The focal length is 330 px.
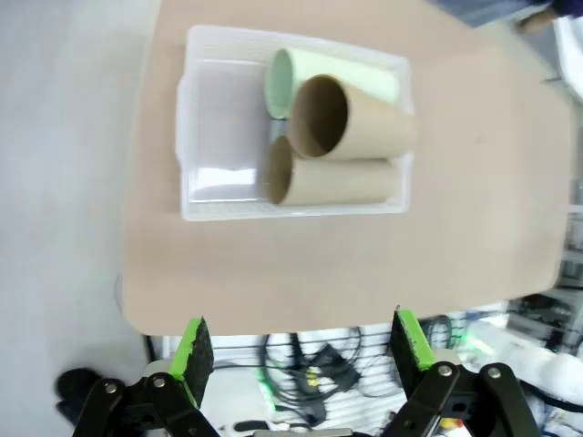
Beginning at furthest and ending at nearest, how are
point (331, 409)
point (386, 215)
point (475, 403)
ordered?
1. point (331, 409)
2. point (386, 215)
3. point (475, 403)

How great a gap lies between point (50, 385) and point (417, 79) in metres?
1.575

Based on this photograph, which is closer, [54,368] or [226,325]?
[226,325]

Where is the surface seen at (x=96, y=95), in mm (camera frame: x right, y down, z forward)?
(-671, -465, 982)

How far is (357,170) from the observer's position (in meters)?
0.360

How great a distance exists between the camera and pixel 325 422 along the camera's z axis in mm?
772

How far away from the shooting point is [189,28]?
1.217 feet

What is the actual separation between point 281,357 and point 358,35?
24.72 inches

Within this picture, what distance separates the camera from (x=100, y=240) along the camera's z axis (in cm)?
104.6

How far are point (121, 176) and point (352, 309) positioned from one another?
0.898 metres

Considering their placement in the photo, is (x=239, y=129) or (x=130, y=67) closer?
(x=239, y=129)

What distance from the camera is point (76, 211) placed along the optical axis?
1.011m

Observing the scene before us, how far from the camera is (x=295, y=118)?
1.066 ft

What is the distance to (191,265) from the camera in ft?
1.390

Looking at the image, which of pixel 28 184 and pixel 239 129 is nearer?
pixel 239 129

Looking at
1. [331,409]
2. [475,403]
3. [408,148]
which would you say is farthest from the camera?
[331,409]

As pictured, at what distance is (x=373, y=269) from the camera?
1.833 ft

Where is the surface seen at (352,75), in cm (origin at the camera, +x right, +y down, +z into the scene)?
(7.4, -16.5, 33.2)

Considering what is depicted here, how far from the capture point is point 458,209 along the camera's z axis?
64.7 centimetres

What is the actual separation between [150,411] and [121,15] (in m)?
1.345

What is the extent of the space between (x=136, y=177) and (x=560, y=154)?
4.208 ft

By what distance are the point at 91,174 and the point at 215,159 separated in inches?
33.29

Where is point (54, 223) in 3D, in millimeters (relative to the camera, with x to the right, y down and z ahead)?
(-820, -8, 980)
